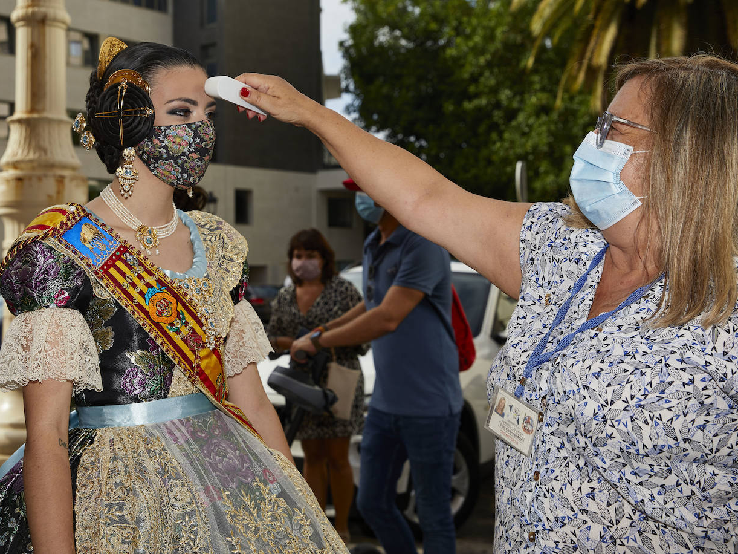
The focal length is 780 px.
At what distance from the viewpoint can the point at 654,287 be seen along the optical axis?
1998mm

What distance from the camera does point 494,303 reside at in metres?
6.58

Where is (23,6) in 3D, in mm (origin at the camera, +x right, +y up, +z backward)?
(-2284, 1790, -5163)

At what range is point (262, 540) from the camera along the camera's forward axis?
6.66 ft

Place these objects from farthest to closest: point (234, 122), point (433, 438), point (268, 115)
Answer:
point (234, 122), point (433, 438), point (268, 115)

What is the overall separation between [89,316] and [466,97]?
26053mm

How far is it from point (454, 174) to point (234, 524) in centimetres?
2468

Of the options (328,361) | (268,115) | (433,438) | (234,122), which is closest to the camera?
(268,115)

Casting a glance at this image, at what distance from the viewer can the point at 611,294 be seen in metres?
2.14

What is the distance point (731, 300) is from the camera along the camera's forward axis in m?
1.82

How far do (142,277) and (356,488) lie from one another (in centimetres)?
423

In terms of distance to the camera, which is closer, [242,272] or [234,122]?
[242,272]

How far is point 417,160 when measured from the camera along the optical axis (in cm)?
253

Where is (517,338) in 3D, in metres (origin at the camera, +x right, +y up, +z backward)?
(0.42, -0.17, -2.20)

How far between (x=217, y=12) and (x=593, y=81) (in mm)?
19435

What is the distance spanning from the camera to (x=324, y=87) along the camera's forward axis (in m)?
5.03

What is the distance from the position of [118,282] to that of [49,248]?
190 mm

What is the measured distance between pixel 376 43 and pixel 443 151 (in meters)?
5.43

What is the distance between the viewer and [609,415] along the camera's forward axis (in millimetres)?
1877

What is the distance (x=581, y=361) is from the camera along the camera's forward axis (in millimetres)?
1957

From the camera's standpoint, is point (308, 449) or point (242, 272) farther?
point (308, 449)

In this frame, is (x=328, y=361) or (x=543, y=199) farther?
(x=543, y=199)

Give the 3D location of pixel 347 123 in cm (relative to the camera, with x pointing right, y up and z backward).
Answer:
(-7, 48, -244)
